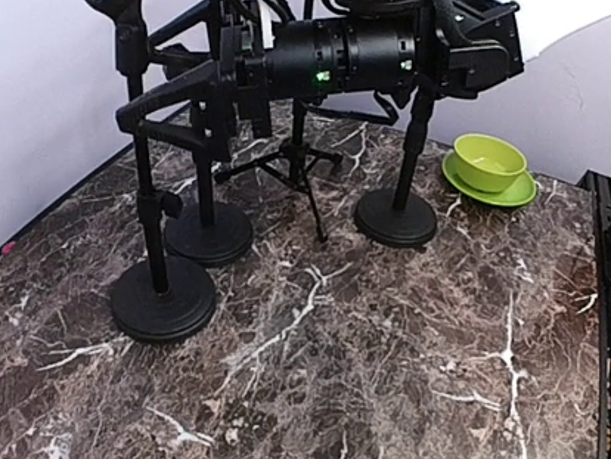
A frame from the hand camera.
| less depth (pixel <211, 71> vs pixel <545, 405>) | pixel <211, 71> |
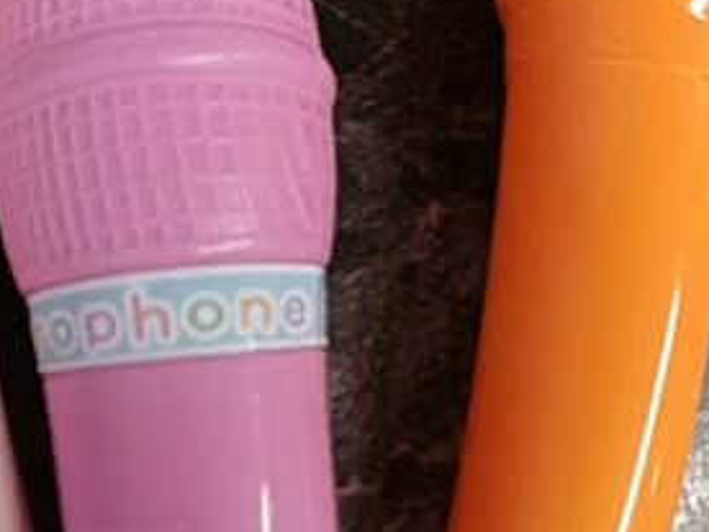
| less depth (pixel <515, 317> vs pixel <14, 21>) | pixel <14, 21> |
